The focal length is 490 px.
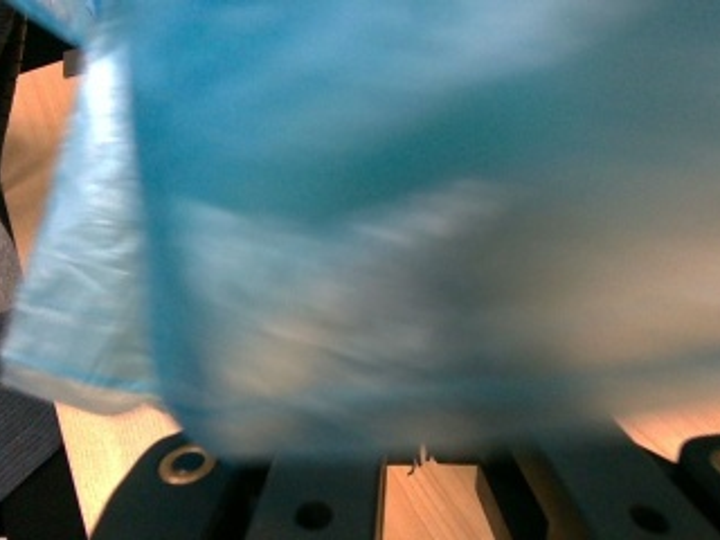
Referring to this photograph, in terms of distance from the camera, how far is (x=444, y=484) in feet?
0.76

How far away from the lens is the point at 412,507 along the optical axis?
0.23 meters

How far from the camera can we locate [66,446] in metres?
0.25

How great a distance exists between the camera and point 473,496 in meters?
0.23

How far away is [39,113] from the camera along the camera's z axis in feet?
1.39

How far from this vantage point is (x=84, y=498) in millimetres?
237

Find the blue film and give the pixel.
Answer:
[448, 226]

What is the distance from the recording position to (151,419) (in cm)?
25.8

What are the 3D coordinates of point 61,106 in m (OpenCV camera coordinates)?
(-0.263, -0.144, 0.429)

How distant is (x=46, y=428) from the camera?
282 mm
